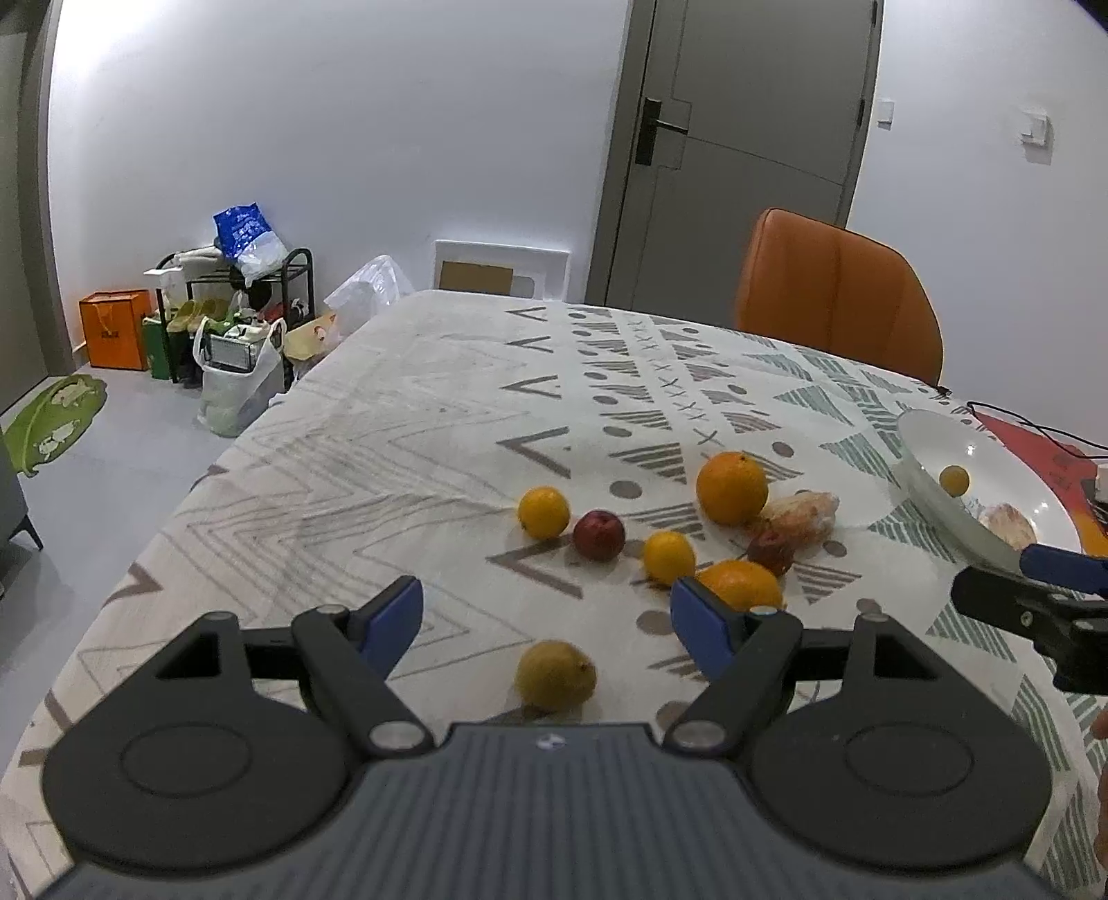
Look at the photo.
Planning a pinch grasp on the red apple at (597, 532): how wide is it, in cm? 2.4
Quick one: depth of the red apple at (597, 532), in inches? 9.2
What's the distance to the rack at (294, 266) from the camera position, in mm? 1569
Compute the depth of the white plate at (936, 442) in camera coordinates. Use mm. 363
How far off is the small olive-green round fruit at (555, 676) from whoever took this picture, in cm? 16.3
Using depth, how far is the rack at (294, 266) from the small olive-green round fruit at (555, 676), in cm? 183.8
